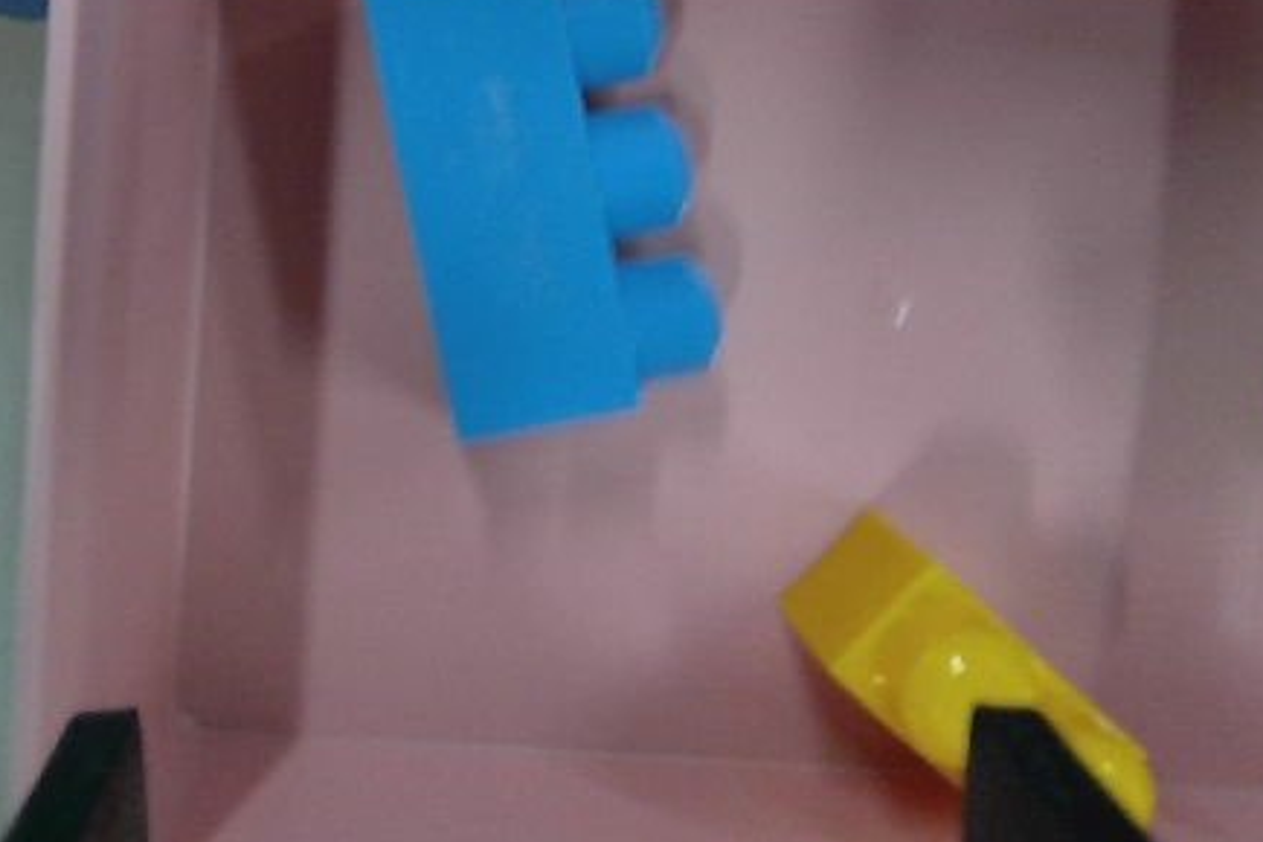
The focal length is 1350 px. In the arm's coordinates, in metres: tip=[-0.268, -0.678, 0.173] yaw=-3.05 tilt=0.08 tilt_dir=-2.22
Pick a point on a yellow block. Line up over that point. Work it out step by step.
Yellow block: pixel (887, 616)
Where the gripper would land: (483, 459)
Offset right in the image ~ 0.078 m
Offset up in the image ~ -0.025 m
Image right, in the arm's axes = (cos(yaw), sin(yaw)) = (cos(-3.05), sin(-3.05)) = (-0.996, -0.091)
Image up, in the arm's axes = (-sin(yaw), cos(yaw)) = (0.091, -0.996)
Move = offset right * image right + offset up * image up = 0.078 * (-0.996, -0.091) + (-0.025) * (0.091, -0.996) = (-0.080, 0.018) m
Goal = tip + move = (-0.268, -0.678) + (-0.080, 0.018) = (-0.348, -0.660) m
Length of the move = sqrt((-0.080)**2 + 0.018**2) = 0.082 m
Lined up already (within 0.02 m)? 0.082 >= 0.02, so no
